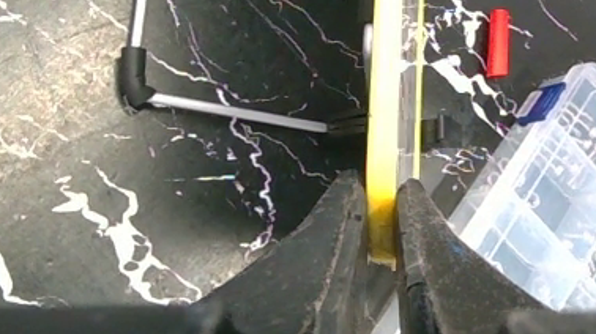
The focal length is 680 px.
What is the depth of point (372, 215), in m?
0.135
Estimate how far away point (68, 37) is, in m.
0.294
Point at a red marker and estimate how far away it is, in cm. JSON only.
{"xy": [497, 41], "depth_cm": 40.4}
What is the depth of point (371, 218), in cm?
13.6
